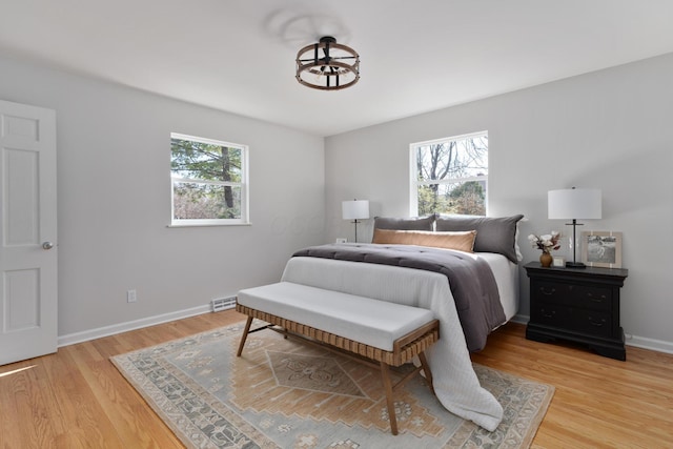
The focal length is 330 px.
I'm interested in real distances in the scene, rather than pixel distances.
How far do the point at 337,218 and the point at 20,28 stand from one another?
3.89m

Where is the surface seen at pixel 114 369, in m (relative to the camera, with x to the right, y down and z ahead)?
(-1.64, 1.07, 2.41)

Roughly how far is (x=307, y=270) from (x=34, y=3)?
253 cm

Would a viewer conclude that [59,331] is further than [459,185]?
No

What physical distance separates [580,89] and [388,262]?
2489 millimetres

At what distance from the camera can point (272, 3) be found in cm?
201

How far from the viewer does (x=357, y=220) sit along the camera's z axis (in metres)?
4.89

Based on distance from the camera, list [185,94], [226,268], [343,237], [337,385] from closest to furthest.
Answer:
[337,385], [185,94], [226,268], [343,237]

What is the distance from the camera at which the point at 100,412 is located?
6.17 feet

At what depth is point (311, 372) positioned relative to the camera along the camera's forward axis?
7.64 ft

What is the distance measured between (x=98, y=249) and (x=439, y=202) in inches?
147

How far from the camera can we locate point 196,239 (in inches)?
148

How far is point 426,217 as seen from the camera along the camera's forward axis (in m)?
3.85

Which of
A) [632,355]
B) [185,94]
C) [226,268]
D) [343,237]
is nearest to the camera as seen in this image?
[632,355]

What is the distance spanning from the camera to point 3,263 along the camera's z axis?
2498 millimetres

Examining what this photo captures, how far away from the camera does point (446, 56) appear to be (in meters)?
2.66

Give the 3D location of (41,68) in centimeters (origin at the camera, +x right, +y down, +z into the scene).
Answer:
(-250, -132, 276)

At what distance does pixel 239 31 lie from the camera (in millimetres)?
2287

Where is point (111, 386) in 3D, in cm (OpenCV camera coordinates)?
(-149, 108, 217)

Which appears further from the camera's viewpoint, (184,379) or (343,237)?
(343,237)

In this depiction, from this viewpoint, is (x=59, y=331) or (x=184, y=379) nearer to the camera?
(x=184, y=379)

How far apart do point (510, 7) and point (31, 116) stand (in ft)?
11.8

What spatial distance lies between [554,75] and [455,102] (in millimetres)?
971
